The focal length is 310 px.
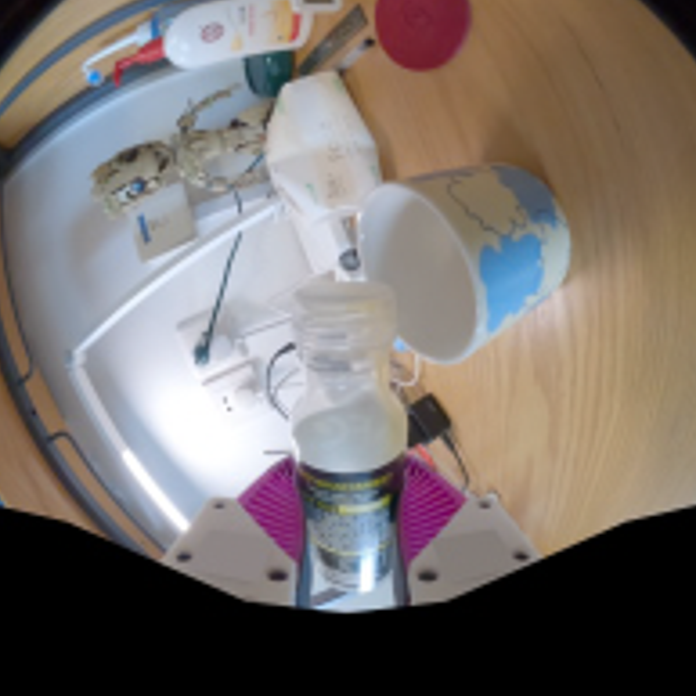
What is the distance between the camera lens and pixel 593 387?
14.4 centimetres

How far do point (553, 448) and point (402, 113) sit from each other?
0.274 m

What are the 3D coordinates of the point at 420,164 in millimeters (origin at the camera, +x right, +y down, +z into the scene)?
(52, -129, 192)

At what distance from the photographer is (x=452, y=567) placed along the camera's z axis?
2.55 inches

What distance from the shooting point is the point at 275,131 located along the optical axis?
0.210 metres

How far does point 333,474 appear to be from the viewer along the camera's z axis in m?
0.102

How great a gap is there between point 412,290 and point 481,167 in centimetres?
7.5

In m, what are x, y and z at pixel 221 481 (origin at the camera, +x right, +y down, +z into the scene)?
(-0.218, 0.235, 0.482)

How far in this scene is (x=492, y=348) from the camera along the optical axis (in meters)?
0.221

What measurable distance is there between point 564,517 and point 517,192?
27.3cm

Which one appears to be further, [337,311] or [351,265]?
[351,265]

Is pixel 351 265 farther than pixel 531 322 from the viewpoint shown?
Yes

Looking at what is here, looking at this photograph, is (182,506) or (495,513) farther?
(182,506)

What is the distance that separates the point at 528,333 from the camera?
181mm

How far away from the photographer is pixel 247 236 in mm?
414

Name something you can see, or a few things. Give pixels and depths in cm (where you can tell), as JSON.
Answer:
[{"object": "cable", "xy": [218, 304]}, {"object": "tall white container", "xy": [322, 149], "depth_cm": 22.0}, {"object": "wooden table", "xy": [611, 106]}, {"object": "round pink coaster", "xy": [423, 16]}, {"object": "clear plastic bottle", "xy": [348, 467]}]

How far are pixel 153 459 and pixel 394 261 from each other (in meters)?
0.500

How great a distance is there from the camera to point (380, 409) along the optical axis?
0.103m
